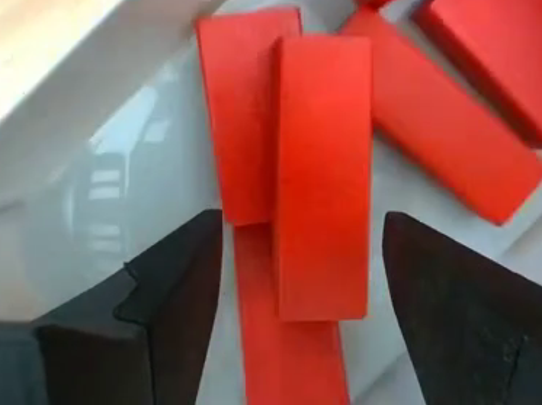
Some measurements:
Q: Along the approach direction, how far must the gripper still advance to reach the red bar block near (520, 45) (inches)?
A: 2.0 inches
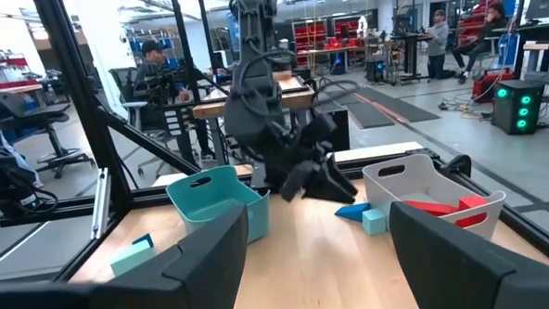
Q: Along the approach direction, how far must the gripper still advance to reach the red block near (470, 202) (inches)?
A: 11.5 inches
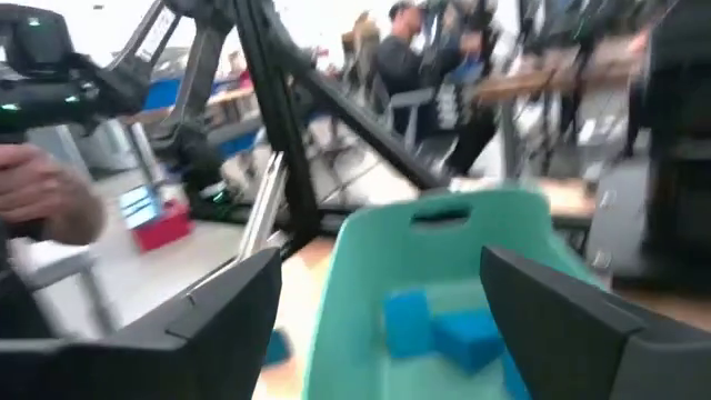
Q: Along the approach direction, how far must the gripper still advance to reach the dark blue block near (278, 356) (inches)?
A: 4.1 inches
